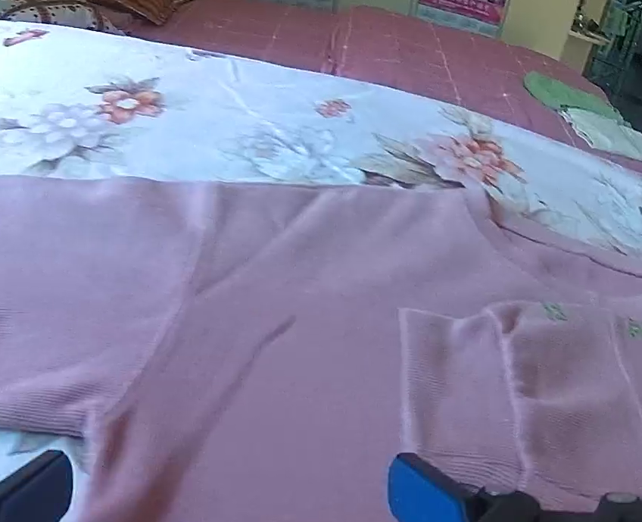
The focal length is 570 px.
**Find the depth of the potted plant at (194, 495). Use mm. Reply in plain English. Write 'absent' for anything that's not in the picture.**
absent

